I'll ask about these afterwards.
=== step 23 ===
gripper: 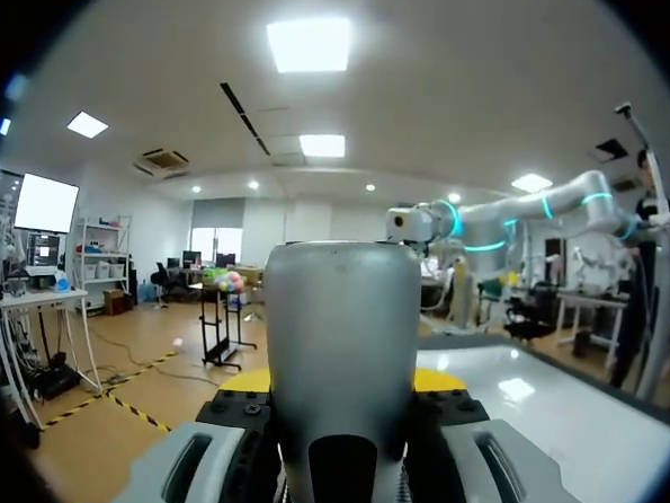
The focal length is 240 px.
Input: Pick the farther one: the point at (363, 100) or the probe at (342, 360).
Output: point at (363, 100)
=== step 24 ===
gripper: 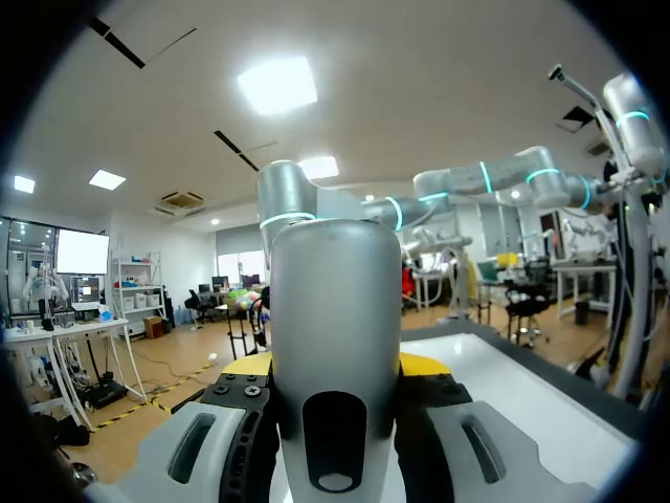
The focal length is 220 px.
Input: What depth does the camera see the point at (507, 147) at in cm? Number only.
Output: 240
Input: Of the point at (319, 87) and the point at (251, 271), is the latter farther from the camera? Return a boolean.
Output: True
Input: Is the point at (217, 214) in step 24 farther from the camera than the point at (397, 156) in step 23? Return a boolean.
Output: True
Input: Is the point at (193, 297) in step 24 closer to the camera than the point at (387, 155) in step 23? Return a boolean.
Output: False
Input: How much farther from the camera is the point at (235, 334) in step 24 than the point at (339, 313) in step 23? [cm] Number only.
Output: 315
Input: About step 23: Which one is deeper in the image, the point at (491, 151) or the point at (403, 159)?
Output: point at (403, 159)
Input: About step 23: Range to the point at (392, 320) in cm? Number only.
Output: 7
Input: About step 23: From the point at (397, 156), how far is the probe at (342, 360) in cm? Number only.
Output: 371
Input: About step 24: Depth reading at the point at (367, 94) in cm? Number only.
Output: 171
